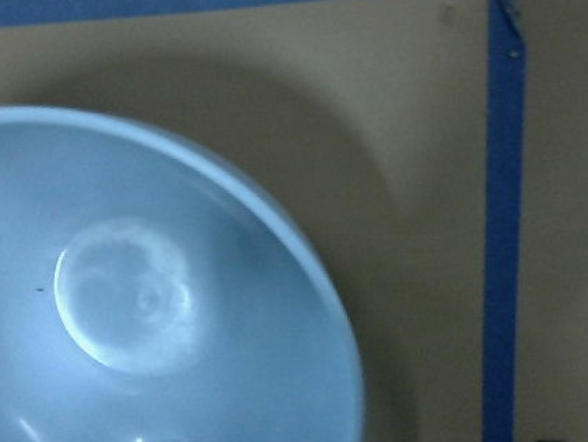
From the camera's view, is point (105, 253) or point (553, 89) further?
point (105, 253)

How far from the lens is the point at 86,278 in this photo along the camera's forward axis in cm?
19.3

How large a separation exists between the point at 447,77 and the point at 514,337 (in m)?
0.082

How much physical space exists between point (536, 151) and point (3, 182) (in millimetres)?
144

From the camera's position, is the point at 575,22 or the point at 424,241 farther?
the point at 424,241

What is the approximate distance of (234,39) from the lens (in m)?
0.172

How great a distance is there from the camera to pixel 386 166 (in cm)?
17.9

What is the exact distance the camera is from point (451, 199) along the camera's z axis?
0.181m

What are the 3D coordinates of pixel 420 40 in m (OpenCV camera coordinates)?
(0.034, -0.048, 0.168)

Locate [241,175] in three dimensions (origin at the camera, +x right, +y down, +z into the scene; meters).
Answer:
(-0.015, -0.013, 0.183)

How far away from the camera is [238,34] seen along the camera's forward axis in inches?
6.77

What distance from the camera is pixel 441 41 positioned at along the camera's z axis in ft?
0.551

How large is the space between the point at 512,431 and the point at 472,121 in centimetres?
10.3

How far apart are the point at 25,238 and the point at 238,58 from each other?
81mm

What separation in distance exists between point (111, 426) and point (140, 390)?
1.4 cm

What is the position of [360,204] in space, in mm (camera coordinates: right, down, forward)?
(19, -5, 184)

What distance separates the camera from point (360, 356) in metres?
0.200

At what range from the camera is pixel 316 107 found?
6.93 inches

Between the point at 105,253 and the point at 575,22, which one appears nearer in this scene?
the point at 575,22

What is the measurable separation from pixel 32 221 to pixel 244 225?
62 mm

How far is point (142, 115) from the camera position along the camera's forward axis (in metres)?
0.182
